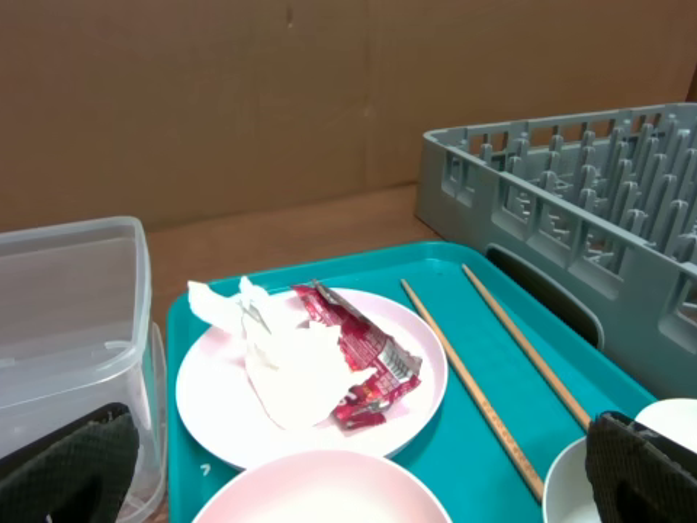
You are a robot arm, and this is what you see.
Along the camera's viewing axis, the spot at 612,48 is 738 mm out.
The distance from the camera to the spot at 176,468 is 272 mm.
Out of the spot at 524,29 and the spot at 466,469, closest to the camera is the spot at 466,469.
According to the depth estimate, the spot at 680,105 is 693 mm from the camera.
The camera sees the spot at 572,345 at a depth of 359 mm.
